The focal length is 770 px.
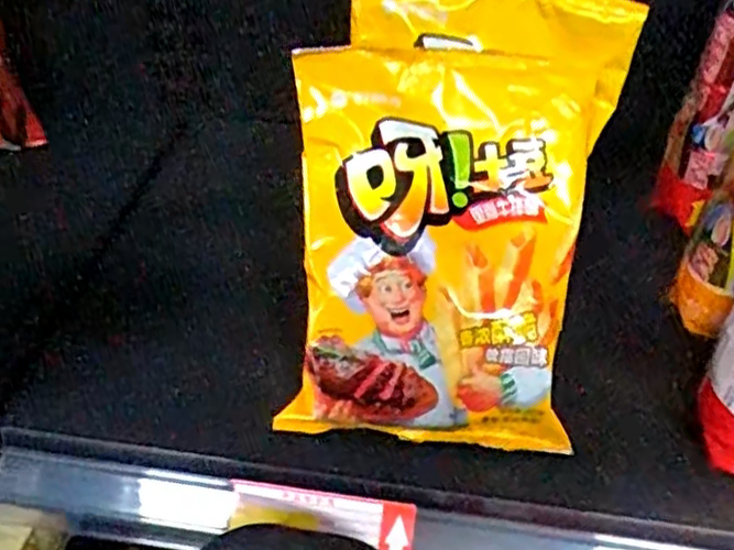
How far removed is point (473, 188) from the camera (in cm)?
40.0

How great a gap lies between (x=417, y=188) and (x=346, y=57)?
0.08 metres

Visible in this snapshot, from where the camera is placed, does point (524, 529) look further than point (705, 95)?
No

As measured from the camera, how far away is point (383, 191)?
0.39 metres

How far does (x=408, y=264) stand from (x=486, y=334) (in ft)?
0.17

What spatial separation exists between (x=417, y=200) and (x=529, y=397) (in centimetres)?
11.4

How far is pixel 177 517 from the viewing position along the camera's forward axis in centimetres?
39.4

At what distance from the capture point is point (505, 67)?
405mm

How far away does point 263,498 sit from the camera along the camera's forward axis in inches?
15.45

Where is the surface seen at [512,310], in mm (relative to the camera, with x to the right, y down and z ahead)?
(73, 18, 385)

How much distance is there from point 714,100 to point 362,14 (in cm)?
23.9

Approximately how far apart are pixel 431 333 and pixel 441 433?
6.3 cm

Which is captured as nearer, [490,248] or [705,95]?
[490,248]

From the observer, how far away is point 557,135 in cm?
39.6

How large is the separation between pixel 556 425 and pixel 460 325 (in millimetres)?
76

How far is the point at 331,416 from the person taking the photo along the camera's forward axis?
40.0 centimetres

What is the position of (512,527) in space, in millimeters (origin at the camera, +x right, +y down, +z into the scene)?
(73, 127, 386)

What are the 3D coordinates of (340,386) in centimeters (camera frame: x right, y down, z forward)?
(-1.4, 5.7, 39.3)

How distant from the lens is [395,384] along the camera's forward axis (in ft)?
1.27

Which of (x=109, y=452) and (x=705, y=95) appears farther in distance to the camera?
(x=705, y=95)

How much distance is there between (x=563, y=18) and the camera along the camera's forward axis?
1.302 feet
